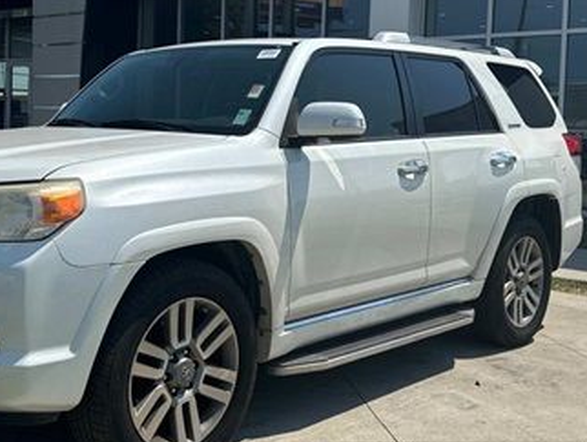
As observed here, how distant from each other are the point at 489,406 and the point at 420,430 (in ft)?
1.86

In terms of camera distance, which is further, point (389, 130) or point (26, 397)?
point (389, 130)

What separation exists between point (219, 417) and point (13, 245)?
1.19 m

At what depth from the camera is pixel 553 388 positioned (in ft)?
16.7

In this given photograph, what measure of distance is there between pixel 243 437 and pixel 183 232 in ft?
3.95

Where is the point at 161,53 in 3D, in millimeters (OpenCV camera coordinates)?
(-742, -938, 4848)

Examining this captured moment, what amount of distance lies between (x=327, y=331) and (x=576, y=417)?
142 cm

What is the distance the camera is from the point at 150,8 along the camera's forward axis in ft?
58.0

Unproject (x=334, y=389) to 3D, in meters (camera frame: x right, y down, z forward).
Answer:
(0.21, 0.91, 4.86)

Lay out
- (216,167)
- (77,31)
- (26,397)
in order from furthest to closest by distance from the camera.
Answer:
(77,31) > (216,167) > (26,397)

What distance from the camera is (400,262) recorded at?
182 inches

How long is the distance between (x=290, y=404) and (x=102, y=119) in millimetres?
1754

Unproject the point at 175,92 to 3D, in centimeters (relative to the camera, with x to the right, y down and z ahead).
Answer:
(-60, -66, 444)

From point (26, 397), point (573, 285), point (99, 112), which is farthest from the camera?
point (573, 285)

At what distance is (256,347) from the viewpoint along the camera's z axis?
12.6 feet

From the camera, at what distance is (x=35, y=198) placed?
3079 millimetres

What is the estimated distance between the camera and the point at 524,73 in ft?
20.5

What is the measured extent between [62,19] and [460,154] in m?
13.3

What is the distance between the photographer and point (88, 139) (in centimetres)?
384

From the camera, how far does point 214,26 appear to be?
1685cm

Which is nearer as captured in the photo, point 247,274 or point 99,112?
point 247,274

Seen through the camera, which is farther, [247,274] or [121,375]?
[247,274]

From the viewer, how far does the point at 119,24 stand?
1696cm
